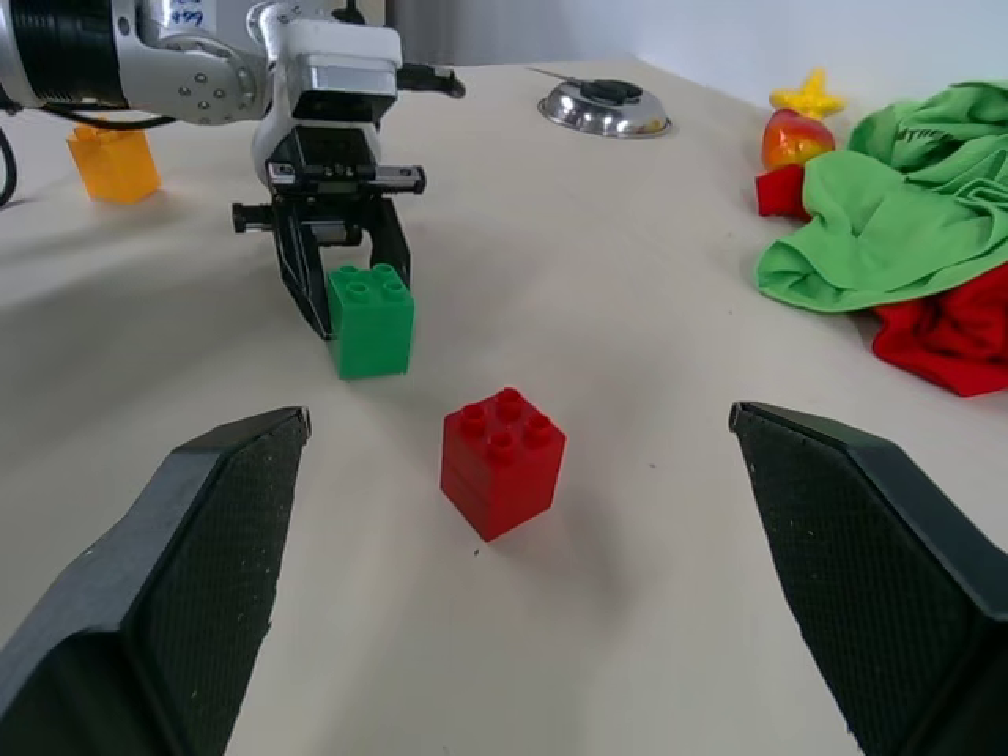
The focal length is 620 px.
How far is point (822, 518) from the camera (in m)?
0.078
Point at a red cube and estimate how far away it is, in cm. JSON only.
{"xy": [501, 452], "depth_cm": 20.2}
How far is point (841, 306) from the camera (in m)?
0.361
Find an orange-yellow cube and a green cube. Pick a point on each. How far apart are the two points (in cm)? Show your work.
Orange-yellow cube: at (114, 161), depth ≈ 37.3 cm
Green cube: at (369, 300), depth ≈ 26.6 cm
Difference in the image plane ≈ 20.1 cm
Depth difference = 37.3 − 26.6 = 10.7 cm
Straight-line distance = √(difference in the image plane² + depth difference²) = √(20.1² + 10.7²) = 22.8 cm
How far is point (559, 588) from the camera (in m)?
0.211
